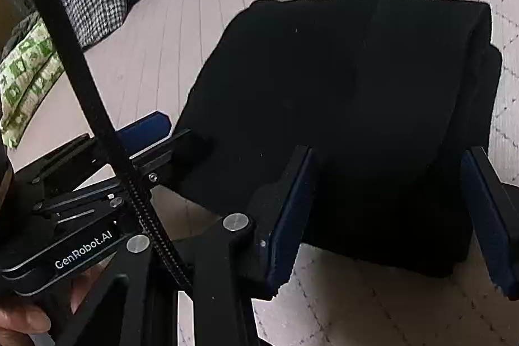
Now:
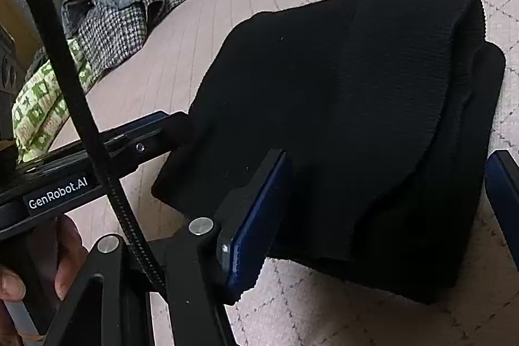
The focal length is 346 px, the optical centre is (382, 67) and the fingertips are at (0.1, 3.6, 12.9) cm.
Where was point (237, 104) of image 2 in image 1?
[242, 89]
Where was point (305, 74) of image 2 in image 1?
[317, 63]
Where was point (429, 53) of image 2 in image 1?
[446, 57]
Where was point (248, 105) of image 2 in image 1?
[254, 91]
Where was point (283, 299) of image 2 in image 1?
[296, 280]
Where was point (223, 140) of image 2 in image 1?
[228, 125]
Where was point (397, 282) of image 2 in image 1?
[415, 258]
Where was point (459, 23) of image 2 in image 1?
[472, 30]
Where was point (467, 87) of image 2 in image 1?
[475, 85]
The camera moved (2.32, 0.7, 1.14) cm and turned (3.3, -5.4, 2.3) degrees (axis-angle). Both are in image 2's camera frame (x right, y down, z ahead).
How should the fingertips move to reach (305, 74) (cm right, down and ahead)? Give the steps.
Match in image 1: (317, 63)
Lens distortion: small
Without the rotation = (317, 63) rotated by (-3.3, 5.4, -2.3) degrees = (351, 85)
Parallax in x = 351 - 305 = 46 px
Pixels from centre = 351 - 382 = -31 px
Depth = (focal length * move right - pixels from centre * move ahead) / parallax = (346 * 2.32 - (-31) * 1.14) / 46 = (802.72 - (-35.34)) / 46 = 838.06 / 46 = 18.2 cm
Right of the camera = (x - centre x) * depth / focal length = (305 - 382) * 18.2 / 346 = -4.1 cm
Down from the camera = (y - centre y) * depth / focal length = (74 - 67) * 18.2 / 346 = 0.4 cm
From the fingertips = (right, down, depth) - fingertips = (-4.1, 0.4, 18.2) - (0.1, 3.6, 12.9) = (-4.2, -3.2, 5.3) cm
Between the fingers? no
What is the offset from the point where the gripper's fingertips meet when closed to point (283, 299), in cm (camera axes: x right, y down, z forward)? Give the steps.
Match in image 1: (296, 280)
Lens distortion: too large to triangulate
Estimated depth: about 13.9 cm
Right of the camera: about -5.0 cm
Down from the camera: about 11.6 cm
From the fingertips = (right, down, depth) - fingertips = (-5.0, 11.6, 13.9) - (0.1, 3.6, 12.9) = (-5.1, 8.0, 1.0) cm
Between the fingers? no
